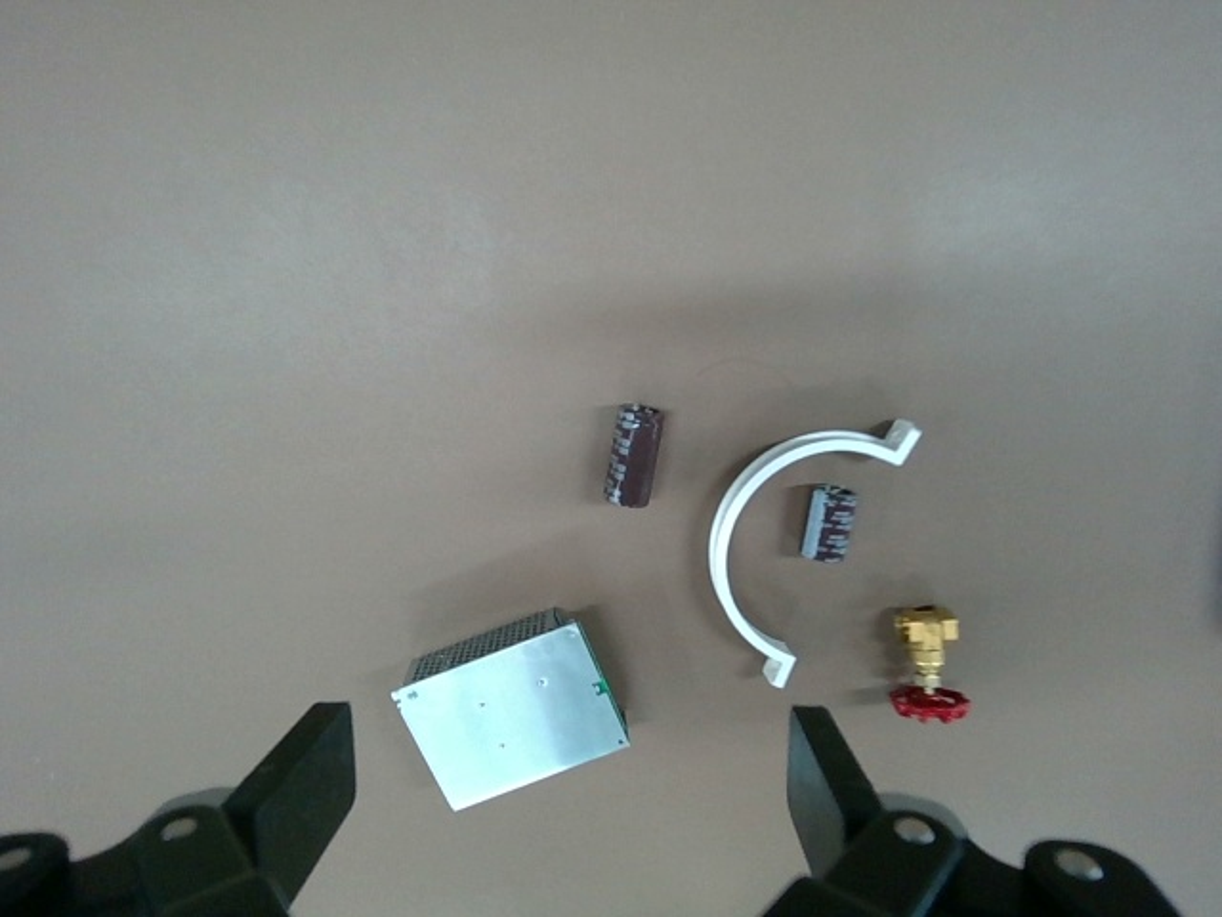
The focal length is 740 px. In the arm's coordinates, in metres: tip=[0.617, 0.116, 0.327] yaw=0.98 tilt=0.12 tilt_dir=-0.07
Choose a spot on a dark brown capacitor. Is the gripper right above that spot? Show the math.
Dark brown capacitor: at (638, 425)
Where the gripper would land: (570, 465)
Error right in the picture ≈ 0.043 m
Error up in the picture ≈ 0.029 m
Picture right, in the arm's axes = (cos(yaw), sin(yaw)) = (cos(0.98), sin(0.98)) = (0.557, 0.830)
Picture up, in the arm's axes = (-sin(yaw), cos(yaw)) = (-0.830, 0.557)
Move = error right × picture right + error up × picture up = 0.043 × (0.557, 0.830) + 0.029 × (-0.830, 0.557) = (0.000, 0.052) m
New position = tip + move = (0.617, 0.116) + (0.000, 0.052) = (0.617, 0.168) m
Distance to move = √(0.000² + 0.052²) = 0.052 m
Lined up (within 0.02 m)? 0.052 ≥ 0.02, so no
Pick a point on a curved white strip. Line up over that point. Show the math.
Curved white strip: at (892, 449)
Where the gripper would land: (570, 465)
Error right in the picture ≈ 0.208 m
Error up in the picture ≈ 0.008 m
Picture right, in the arm's axes = (cos(yaw), sin(yaw)) = (cos(0.98), sin(0.98)) = (0.557, 0.830)
Picture up, in the arm's axes = (-sin(yaw), cos(yaw)) = (-0.830, 0.557)
Move = error right × picture right + error up × picture up = 0.208 × (0.557, 0.830) + 0.008 × (-0.830, 0.557) = (0.109, 0.177) m
New position = tip + move = (0.617, 0.116) + (0.109, 0.177) = (0.726, 0.293) m
Distance to move = √(0.109² + 0.177²) = 0.208 m
Lined up before the move (within 0.02 m)? 0.208 ≥ 0.02, so no
